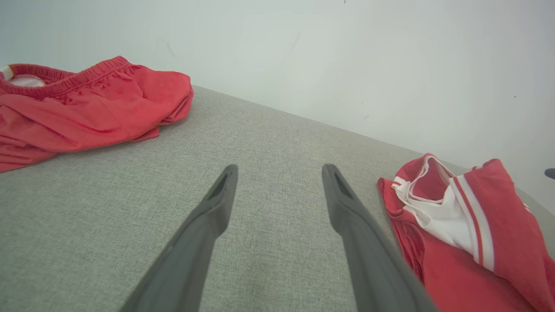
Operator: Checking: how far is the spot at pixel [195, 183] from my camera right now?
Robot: About 22.0 cm.
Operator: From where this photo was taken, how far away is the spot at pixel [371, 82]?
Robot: About 57.4 cm.
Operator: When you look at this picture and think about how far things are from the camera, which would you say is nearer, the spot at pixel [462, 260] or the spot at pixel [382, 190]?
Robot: The spot at pixel [462, 260].
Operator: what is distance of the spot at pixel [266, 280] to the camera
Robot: About 17.0 cm.
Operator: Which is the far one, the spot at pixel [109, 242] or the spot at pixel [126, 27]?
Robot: The spot at pixel [126, 27].
